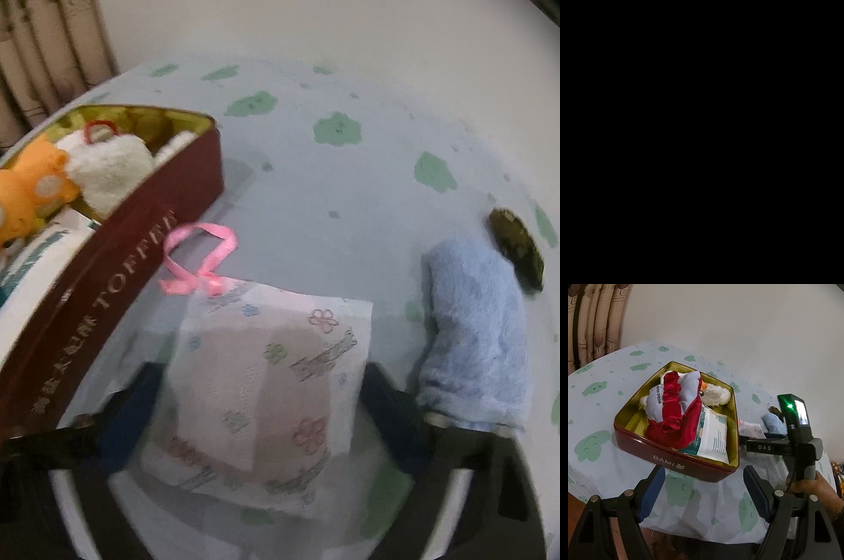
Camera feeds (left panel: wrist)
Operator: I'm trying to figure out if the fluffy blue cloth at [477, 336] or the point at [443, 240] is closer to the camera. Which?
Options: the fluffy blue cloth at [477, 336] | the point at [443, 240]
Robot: the fluffy blue cloth at [477, 336]
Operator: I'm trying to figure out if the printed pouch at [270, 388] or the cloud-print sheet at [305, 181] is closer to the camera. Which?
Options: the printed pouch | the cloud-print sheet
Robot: the printed pouch
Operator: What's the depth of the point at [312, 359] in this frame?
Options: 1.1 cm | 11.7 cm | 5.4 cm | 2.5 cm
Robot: 11.7 cm
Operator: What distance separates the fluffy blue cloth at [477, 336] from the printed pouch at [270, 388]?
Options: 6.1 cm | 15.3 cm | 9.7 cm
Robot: 9.7 cm
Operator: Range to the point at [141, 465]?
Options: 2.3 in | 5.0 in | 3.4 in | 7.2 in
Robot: 3.4 in
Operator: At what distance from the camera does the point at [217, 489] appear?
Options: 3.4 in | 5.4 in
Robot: 3.4 in
